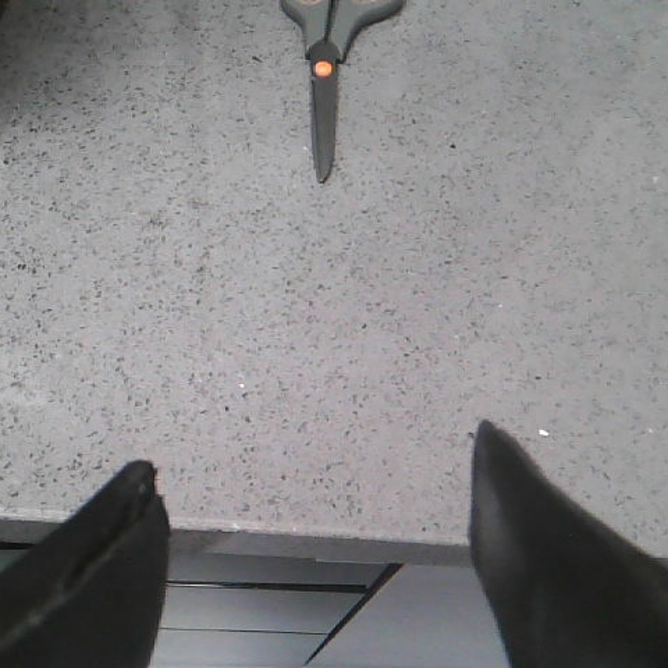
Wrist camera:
In the wrist camera image, the vertical offset of the scissors from the gripper's pointing line is 0.091 metres up.
In the pointing direction, the distance still to close between the jaws and the scissors is 0.354 metres.
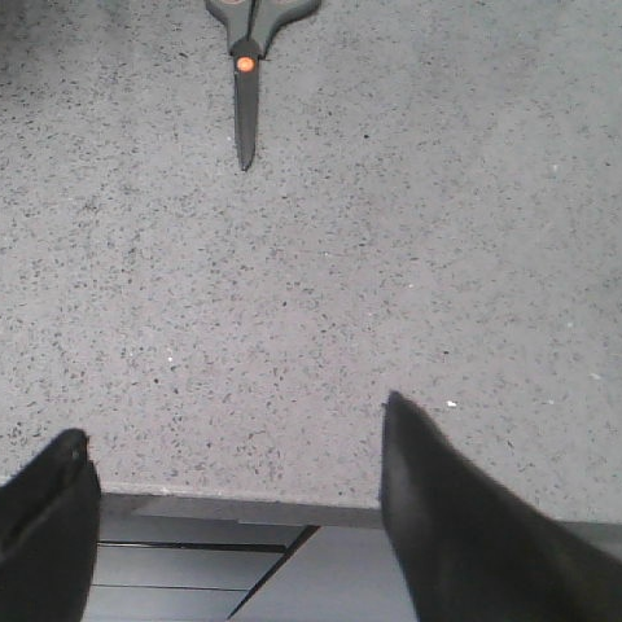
In the wrist camera image, the vertical offset of the scissors from the gripper's pointing line is 0.091 metres up.
In the pointing direction, the distance still to close between the jaws and the scissors is 0.354 metres.
